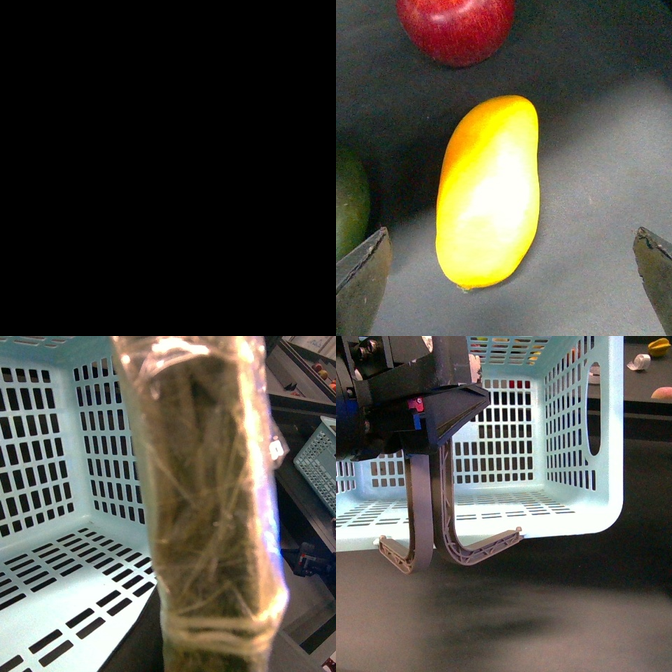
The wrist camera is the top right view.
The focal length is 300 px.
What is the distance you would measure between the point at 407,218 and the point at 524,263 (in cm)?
8.5

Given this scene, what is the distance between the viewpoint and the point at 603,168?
0.208 metres

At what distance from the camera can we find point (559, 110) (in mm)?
221

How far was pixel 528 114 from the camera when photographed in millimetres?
173

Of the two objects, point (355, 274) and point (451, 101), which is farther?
point (451, 101)

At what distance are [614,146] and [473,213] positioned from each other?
115 millimetres

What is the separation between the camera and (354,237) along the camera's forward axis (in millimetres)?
167

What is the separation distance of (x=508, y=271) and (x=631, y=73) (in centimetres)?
16.9

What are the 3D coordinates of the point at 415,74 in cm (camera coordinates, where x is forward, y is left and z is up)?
(23.3, 7.1, 7.5)

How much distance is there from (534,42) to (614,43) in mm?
60

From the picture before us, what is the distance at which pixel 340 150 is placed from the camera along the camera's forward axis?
0.186 meters

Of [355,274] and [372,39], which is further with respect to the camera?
[372,39]

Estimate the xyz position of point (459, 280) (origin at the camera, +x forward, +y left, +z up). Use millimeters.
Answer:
(158, 24, -61)

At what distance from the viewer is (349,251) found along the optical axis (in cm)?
16.2

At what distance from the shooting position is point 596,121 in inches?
8.58

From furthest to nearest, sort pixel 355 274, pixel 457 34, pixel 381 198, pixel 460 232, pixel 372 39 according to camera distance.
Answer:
pixel 372 39
pixel 381 198
pixel 457 34
pixel 460 232
pixel 355 274

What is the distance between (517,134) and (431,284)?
0.112 metres

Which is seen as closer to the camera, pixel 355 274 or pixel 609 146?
pixel 355 274

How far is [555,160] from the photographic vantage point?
211 millimetres

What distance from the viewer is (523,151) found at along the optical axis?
0.539 ft

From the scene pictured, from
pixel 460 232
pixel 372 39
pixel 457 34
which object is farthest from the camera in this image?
pixel 372 39

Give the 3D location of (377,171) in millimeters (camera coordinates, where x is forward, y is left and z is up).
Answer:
(213, 94, -3)

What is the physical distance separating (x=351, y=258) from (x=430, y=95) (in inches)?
6.78
